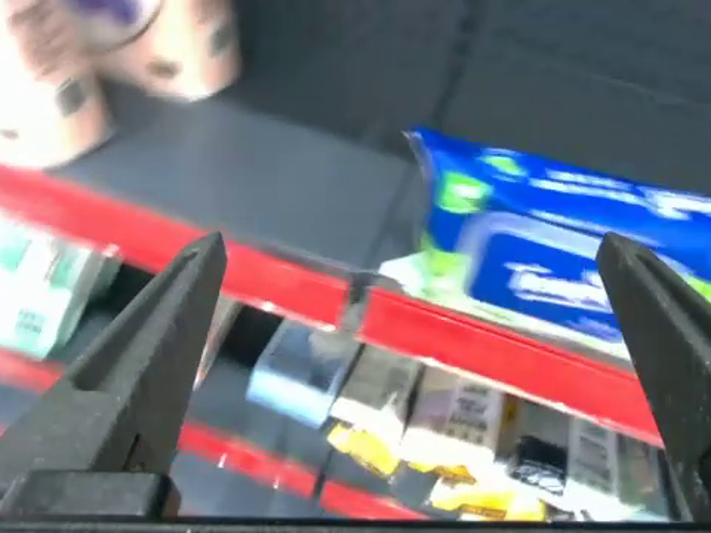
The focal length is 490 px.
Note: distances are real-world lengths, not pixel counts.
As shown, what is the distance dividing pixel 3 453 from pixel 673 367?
0.386 feet

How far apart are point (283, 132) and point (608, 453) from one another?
22.07 inches

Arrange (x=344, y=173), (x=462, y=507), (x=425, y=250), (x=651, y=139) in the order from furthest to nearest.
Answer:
(x=462, y=507)
(x=651, y=139)
(x=344, y=173)
(x=425, y=250)

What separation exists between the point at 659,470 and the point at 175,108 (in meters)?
0.735

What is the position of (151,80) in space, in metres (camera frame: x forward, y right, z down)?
(0.425, -0.176, -0.162)

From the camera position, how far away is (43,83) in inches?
12.66

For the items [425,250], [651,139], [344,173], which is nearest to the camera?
[425,250]

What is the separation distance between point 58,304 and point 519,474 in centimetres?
66.5

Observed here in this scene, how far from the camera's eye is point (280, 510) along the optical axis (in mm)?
688

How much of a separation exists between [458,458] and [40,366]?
58.3cm

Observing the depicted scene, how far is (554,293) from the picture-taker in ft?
0.923

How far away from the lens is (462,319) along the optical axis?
1.026 feet

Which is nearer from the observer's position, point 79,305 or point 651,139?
point 651,139

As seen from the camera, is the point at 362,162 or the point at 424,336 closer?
the point at 424,336

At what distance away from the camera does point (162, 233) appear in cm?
34.2

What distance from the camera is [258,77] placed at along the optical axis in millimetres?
470

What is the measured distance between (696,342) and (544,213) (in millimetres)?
166

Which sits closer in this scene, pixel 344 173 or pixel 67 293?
pixel 344 173

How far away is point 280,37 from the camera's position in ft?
1.679

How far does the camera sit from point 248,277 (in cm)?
34.1

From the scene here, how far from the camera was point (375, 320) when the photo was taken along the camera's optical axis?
1.085ft

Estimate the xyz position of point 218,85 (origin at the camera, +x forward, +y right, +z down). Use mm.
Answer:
(445, -124, -165)

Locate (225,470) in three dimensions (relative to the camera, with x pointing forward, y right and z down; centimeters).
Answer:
(67.7, -17.9, 28.2)
